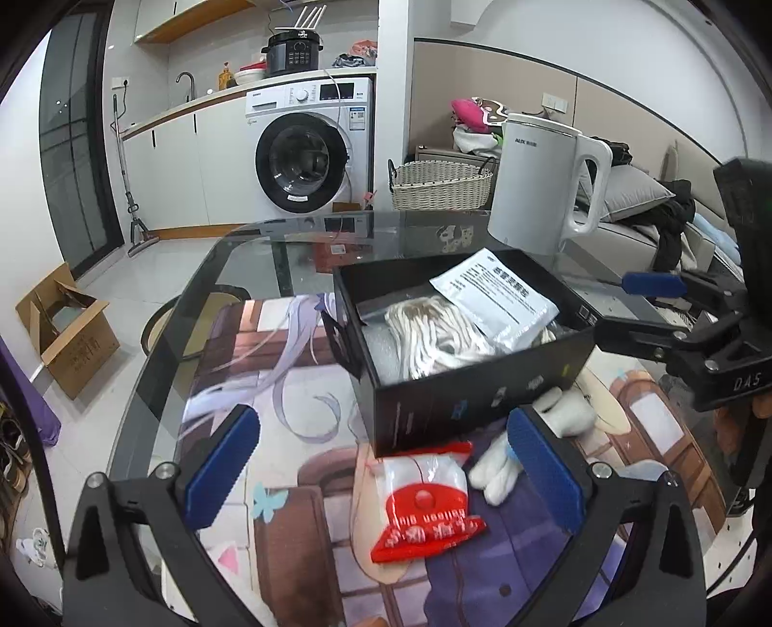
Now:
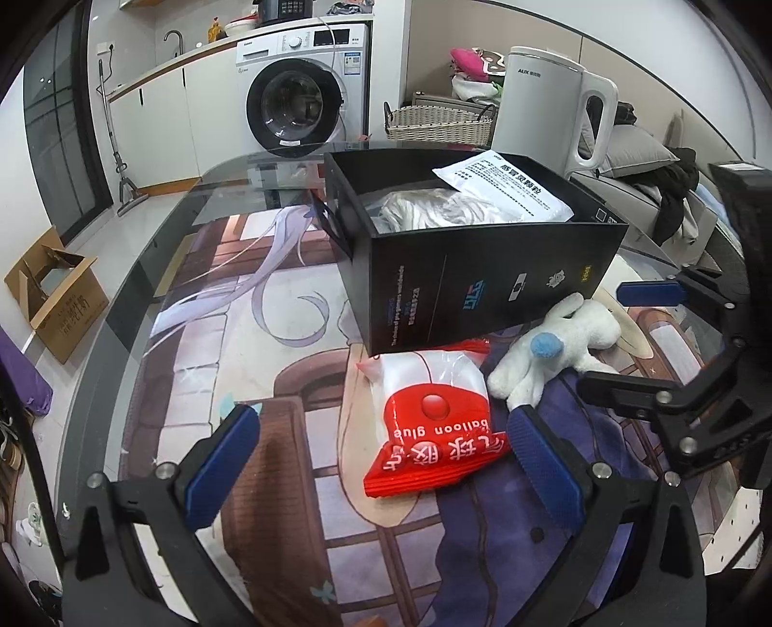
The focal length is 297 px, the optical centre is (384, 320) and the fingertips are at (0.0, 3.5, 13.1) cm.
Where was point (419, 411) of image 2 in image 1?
[412, 504]
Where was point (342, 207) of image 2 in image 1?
[349, 327]
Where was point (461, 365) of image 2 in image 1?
[447, 466]
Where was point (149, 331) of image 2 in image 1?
[179, 411]
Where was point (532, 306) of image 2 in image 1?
[514, 404]
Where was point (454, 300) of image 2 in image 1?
[443, 413]
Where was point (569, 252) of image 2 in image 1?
[547, 360]
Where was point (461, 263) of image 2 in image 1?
[448, 386]
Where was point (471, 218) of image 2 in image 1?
[459, 345]
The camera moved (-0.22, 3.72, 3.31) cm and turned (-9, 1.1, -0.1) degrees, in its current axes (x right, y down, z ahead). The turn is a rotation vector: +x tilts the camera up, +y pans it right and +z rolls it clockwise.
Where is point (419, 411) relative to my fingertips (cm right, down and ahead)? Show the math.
Same point in image 1: (412, 504)
Lens distortion: too large to triangulate
Estimated depth ≈ 11.0 cm
Right of the camera ≈ 1.4 cm
Down from the camera ≈ 3.5 cm
From the fingertips = (right, down, depth) − fingertips = (1.4, 3.5, 11.0) − (0.0, 3.5, 13.1) = (1.4, 0.0, -2.1) cm
Would the fingertips close on that exact spot? yes
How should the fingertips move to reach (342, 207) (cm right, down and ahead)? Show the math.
Same point in image 1: (349, 327)
Lens distortion: too large to triangulate
Estimated depth ≈ 13.9 cm
Right of the camera ≈ -2.1 cm
Down from the camera ≈ -5.6 cm
From the fingertips = (right, down, depth) − fingertips = (-2.1, -5.6, 13.9) − (0.0, 3.5, 13.1) = (-2.1, -9.1, 0.8) cm
Would the fingertips close on that exact spot? no
